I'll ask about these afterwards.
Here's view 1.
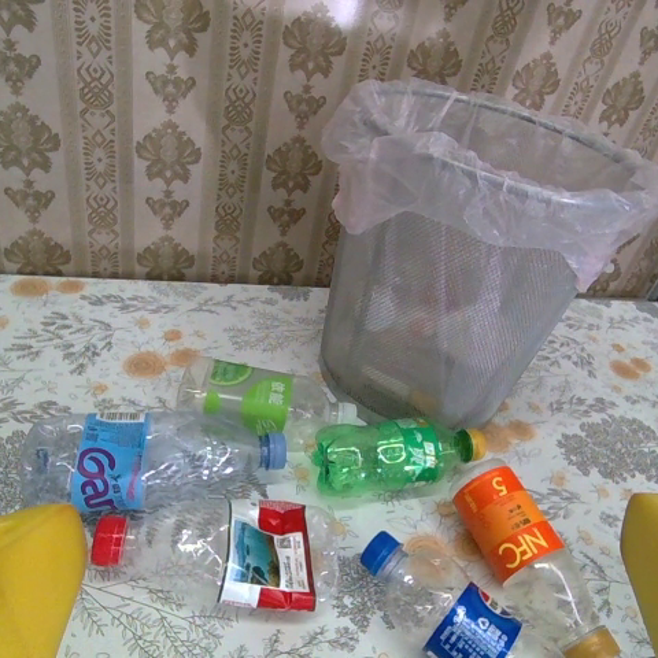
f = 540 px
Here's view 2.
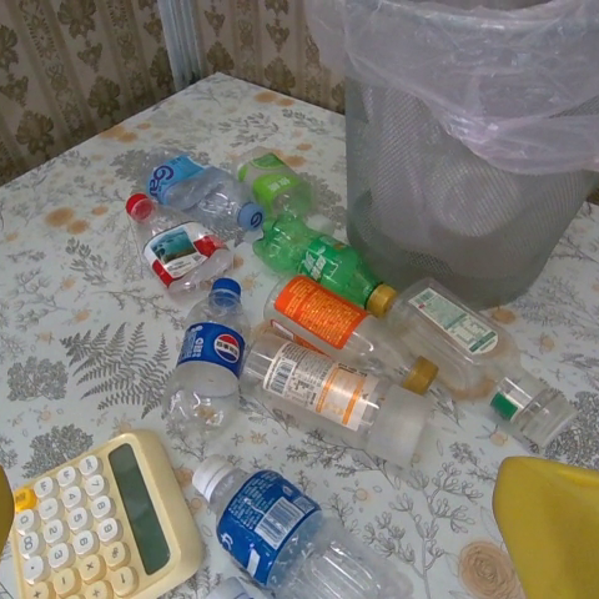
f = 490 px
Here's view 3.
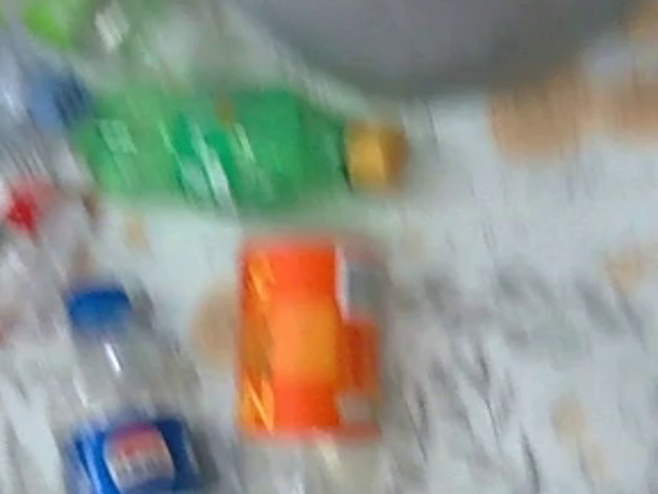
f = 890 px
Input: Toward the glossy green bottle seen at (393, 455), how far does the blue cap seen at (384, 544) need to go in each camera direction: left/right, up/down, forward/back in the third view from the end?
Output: 1.3cm to the right, 5.1cm up, 6.0cm forward
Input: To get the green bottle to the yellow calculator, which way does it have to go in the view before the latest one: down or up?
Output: down
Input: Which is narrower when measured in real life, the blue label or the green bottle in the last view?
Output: the blue label
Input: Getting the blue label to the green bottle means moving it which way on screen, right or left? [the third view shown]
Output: right
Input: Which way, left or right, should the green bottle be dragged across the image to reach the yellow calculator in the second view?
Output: left
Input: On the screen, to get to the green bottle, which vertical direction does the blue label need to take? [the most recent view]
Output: up
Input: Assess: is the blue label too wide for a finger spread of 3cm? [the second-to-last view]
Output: yep
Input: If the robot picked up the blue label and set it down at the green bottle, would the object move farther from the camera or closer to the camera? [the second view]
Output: farther
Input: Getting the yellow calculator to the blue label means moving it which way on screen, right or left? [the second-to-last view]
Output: right
